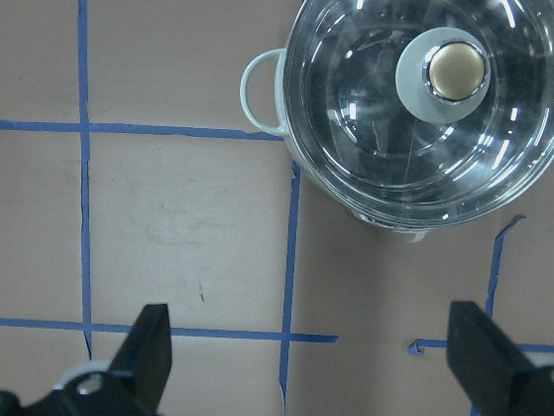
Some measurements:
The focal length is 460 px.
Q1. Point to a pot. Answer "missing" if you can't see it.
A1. (346, 179)

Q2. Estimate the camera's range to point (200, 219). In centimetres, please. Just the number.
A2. 53.0

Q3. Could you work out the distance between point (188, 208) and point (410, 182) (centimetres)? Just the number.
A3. 24.4

